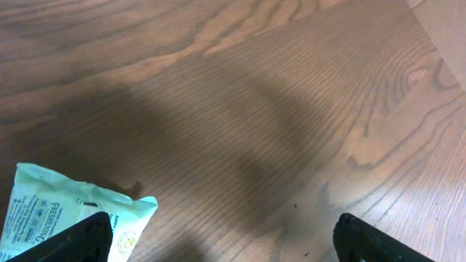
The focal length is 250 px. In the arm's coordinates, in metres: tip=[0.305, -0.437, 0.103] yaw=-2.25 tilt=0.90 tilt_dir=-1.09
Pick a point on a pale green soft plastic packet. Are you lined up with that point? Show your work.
Pale green soft plastic packet: pixel (53, 200)
Spot straight below the gripper: (156, 226)
Error right in the picture ≈ -0.064 m
Error up in the picture ≈ 0.013 m
Picture right, in the arm's axes = (cos(yaw), sin(yaw)) = (cos(-2.25), sin(-2.25)) = (-0.628, -0.778)
Picture up, in the arm's axes = (-sin(yaw), cos(yaw)) = (0.778, -0.628)
Move = error right · picture right + error up · picture up = -0.064 · (-0.628, -0.778) + 0.013 · (0.778, -0.628) = (0.050, 0.042) m
New position = tip + move = (0.305, -0.437) + (0.050, 0.042) = (0.355, -0.395) m
Distance to move = √(0.050² + 0.042²) = 0.065 m
Lined up (within 0.02 m)? 0.065 ≥ 0.02, so no
